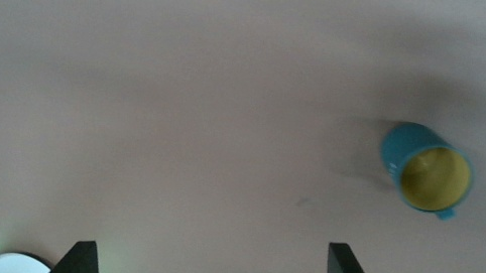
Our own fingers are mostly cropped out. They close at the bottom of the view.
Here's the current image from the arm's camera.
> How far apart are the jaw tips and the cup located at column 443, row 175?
~39.9 cm
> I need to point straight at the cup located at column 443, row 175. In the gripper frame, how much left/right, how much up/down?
25.8 cm to the right and 3.5 cm down
